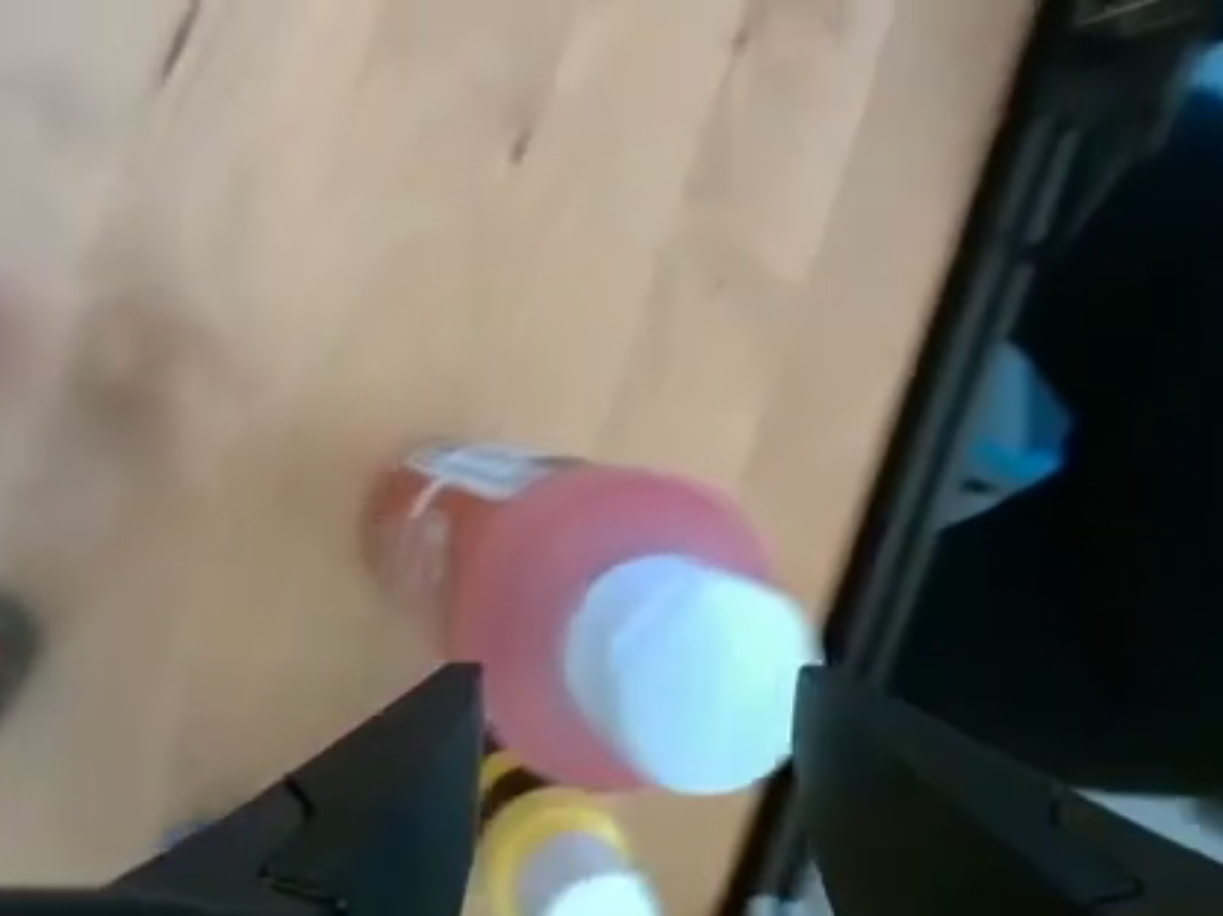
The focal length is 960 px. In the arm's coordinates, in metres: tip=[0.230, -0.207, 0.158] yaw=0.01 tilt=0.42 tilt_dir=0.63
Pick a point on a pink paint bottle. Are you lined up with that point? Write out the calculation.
Pink paint bottle: pixel (576, 564)
Where the gripper would land: (622, 696)
Offset right in the picture ~ 0.003 m
Offset up in the picture ~ 0.012 m
Picture right, in the arm's axes = (cos(yaw), sin(yaw)) = (cos(0.01), sin(0.01)) = (1.000, 0.010)
Picture up, in the arm's axes = (-sin(yaw), cos(yaw)) = (-0.010, 1.000)
Move = offset right * picture right + offset up * picture up = 0.003 * (1.000, 0.010) + 0.012 * (-0.010, 1.000) = (0.003, 0.012) m
Target = tip + move = (0.230, -0.207) + (0.003, 0.012) = (0.233, -0.195) m
Distance to move = sqrt(0.003**2 + 0.012**2) = 0.012 m
Lined up (within 0.02 m)? 0.012 < 0.02, so yes
